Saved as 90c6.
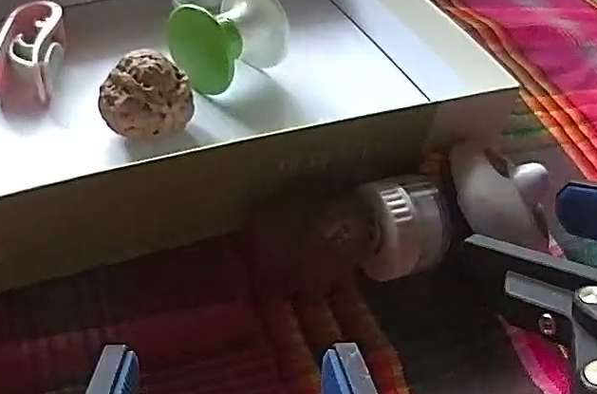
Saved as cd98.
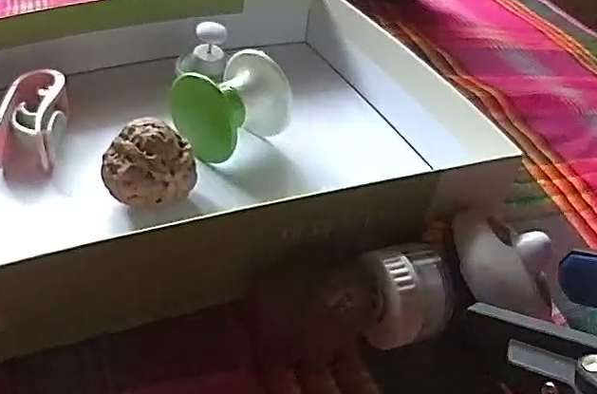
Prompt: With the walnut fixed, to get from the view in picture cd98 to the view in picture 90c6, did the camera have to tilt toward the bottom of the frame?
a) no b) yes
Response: b

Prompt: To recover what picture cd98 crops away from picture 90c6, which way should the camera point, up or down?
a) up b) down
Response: b

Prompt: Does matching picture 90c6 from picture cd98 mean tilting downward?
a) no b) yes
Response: b

